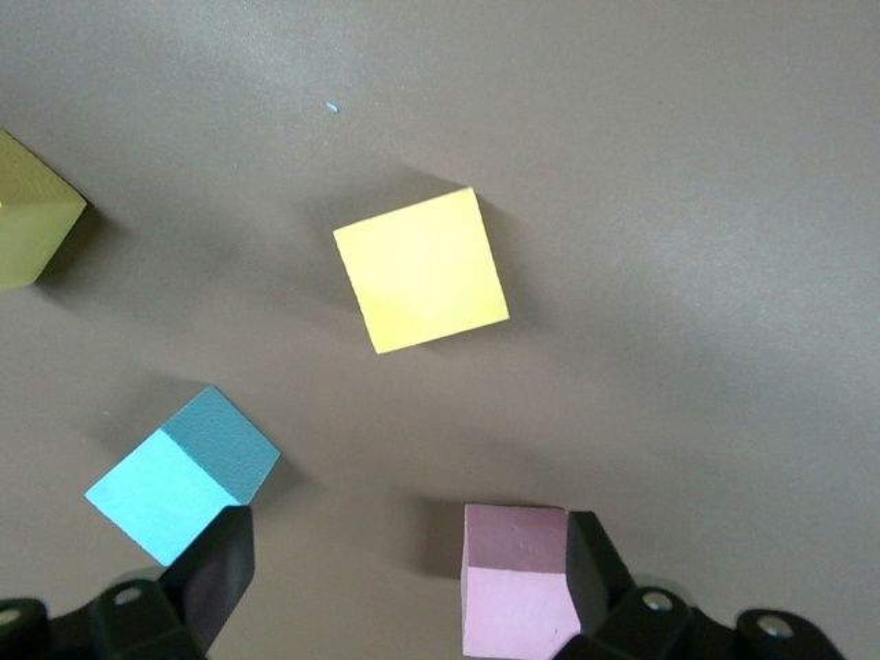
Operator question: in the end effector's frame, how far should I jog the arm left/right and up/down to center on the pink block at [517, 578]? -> The sideways and vertical offset from the gripper's axis to the pink block at [517, 578] is 1.9 in right and 3.0 in down.
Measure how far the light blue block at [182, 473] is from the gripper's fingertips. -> The light blue block at [182, 473] is 6.3 in away.
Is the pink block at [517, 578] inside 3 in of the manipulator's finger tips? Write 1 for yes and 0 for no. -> 0
